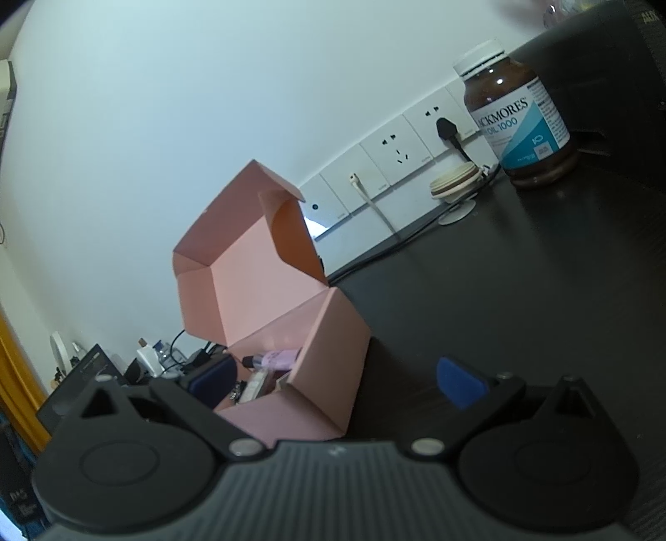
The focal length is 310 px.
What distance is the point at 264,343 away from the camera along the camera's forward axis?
0.326 meters

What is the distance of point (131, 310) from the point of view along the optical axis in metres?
0.786

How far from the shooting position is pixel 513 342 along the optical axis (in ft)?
0.525

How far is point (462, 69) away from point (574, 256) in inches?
9.09

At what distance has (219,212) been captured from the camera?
0.312m

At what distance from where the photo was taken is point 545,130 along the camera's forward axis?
8.99 inches

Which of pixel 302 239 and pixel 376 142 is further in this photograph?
pixel 376 142

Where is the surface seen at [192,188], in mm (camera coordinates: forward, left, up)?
(567, 294, 197)

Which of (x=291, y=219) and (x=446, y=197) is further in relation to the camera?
(x=446, y=197)

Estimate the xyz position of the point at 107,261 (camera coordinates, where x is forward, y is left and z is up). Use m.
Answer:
(0.727, 0.668, 0.066)

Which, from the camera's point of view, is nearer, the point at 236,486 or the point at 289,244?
the point at 236,486

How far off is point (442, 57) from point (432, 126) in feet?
0.407

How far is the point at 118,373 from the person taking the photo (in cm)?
65.8

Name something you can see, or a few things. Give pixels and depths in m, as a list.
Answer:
- pink box (329, 354): 0.214 m
- brown supplement bottle (520, 117): 0.232 m

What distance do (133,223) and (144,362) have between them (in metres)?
0.433

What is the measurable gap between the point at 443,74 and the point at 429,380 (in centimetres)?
45.2

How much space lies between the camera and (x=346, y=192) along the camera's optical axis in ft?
1.652

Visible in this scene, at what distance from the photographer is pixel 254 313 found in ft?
1.069
